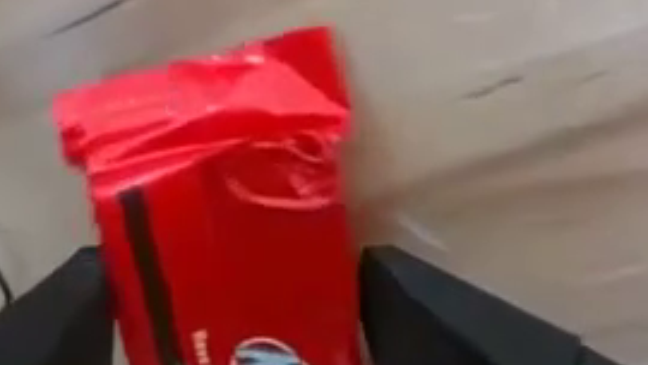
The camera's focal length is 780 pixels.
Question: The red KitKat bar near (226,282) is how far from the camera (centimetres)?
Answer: 8.9 cm

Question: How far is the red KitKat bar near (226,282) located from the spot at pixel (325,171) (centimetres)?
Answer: 1.7 cm

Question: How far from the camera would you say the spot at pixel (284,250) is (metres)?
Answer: 0.089 m

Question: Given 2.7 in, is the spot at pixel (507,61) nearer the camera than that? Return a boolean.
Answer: False

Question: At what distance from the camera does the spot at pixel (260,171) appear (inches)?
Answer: 3.4 in

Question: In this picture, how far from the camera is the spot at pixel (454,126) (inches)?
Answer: 3.7 in

